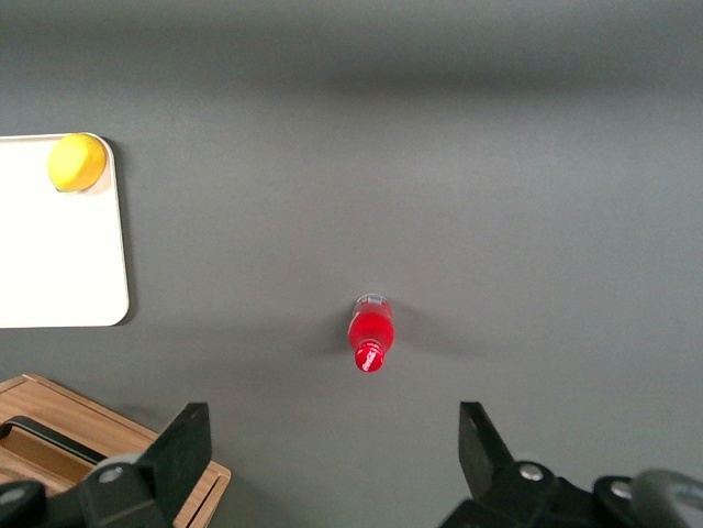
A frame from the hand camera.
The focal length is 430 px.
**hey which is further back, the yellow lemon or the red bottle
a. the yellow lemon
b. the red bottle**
a.

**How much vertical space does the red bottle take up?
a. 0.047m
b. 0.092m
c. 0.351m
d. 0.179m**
d.

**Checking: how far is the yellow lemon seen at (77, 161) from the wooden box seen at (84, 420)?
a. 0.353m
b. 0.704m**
a.

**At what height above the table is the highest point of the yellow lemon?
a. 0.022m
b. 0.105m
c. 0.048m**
c.

